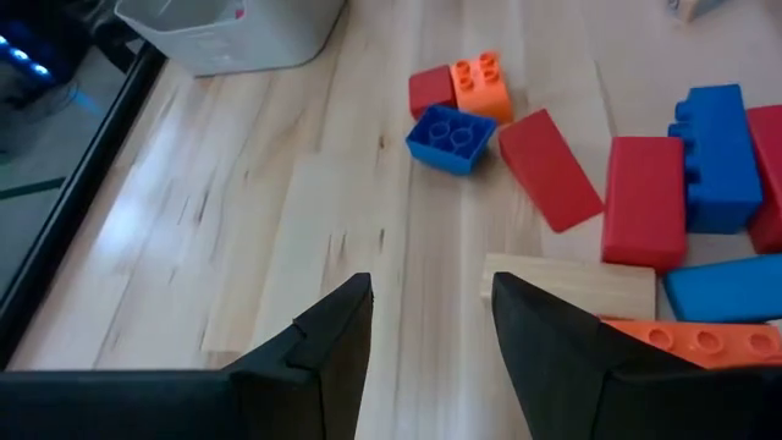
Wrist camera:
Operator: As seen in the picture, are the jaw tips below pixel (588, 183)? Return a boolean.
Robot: True
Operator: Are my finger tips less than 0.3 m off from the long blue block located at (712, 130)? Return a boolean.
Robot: True
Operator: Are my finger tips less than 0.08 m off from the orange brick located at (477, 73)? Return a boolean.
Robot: False
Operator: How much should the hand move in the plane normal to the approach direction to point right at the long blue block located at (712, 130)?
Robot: Right by 0.135 m / up by 0.034 m
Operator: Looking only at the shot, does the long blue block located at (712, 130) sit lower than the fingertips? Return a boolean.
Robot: False
